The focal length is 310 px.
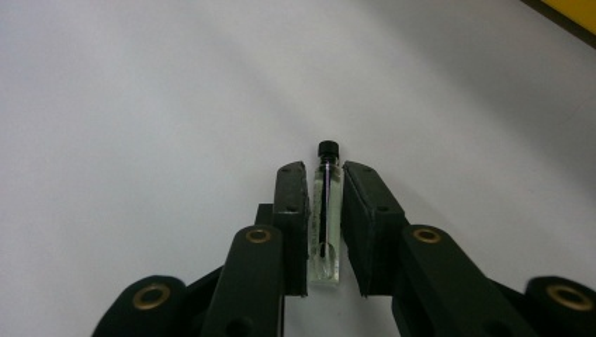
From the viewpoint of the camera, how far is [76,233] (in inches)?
4.44

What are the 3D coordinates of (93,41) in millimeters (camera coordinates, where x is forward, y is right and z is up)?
(148, -100, 62)

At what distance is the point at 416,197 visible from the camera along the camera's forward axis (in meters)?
0.115

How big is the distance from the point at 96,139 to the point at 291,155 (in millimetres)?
83

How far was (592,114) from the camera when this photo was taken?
4.99 inches

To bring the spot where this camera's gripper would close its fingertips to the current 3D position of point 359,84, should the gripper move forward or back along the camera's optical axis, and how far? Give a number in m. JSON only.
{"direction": "forward", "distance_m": 0.022}

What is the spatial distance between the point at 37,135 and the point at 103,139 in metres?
0.029

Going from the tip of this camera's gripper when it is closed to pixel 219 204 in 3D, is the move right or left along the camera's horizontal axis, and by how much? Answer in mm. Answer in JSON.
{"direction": "left", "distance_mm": 38}

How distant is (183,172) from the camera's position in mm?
121

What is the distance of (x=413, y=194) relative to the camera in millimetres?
116

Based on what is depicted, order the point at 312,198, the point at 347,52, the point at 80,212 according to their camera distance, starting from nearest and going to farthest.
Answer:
the point at 312,198
the point at 80,212
the point at 347,52

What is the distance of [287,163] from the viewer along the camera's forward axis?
0.122 meters

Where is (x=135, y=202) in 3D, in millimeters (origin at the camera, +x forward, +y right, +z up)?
(117, -62, -13)

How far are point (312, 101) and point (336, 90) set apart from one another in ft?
0.039

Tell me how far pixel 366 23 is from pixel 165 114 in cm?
10.4

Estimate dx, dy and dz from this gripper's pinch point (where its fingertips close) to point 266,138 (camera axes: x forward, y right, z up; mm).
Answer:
(13, -21, 19)

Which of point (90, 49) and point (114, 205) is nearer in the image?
point (114, 205)

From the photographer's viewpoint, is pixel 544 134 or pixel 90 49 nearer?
pixel 544 134

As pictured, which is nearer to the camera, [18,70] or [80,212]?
[80,212]

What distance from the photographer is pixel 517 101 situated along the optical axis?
0.130 metres

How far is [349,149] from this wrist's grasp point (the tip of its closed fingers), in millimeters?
21

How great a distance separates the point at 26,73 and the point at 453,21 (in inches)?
8.05

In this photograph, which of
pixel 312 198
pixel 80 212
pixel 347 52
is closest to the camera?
pixel 312 198

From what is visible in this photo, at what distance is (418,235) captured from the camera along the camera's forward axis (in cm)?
6.9

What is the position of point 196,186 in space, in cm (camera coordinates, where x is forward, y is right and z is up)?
(11.9, -3.9, -0.7)

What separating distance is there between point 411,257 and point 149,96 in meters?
0.125

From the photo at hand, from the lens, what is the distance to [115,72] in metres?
0.141
